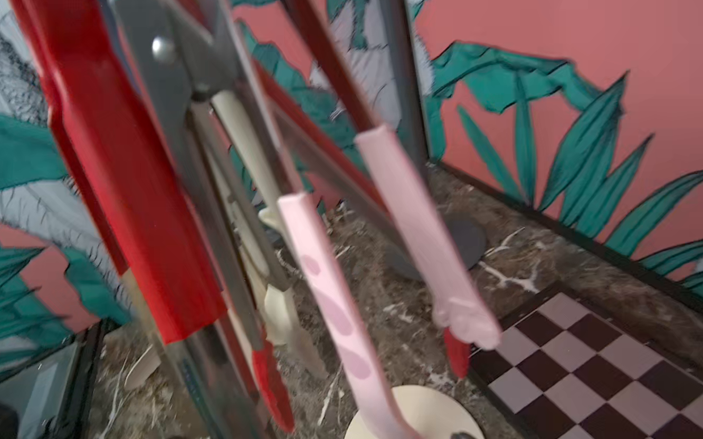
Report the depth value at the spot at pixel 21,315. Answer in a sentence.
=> From the viewpoint of this photo, the spot at pixel 21,315 is 23.0 inches away.
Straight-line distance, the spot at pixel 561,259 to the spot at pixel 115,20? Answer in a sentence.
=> Measured point to point, the spot at pixel 561,259 and the spot at pixel 115,20 are 20.0 inches apart.
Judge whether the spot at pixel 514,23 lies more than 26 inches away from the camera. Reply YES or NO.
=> NO
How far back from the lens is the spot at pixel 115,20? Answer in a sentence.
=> As far as I can tell, the spot at pixel 115,20 is 3.5 inches from the camera.
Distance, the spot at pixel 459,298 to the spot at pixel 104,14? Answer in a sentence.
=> The spot at pixel 104,14 lies at a distance from the spot at pixel 459,298 of about 5.7 inches.
